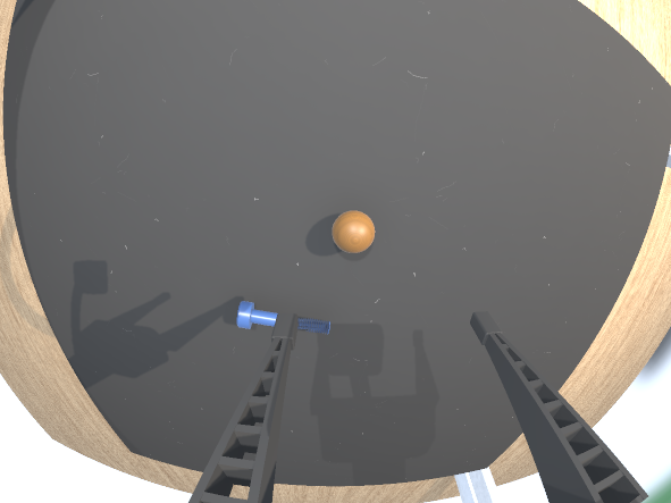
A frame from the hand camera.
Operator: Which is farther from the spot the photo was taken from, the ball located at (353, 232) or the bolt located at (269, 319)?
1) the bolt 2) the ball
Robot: 1)
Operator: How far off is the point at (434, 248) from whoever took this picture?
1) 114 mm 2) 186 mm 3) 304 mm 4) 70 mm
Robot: 3)
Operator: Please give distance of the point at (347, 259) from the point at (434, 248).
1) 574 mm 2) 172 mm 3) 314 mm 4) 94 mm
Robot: 4)
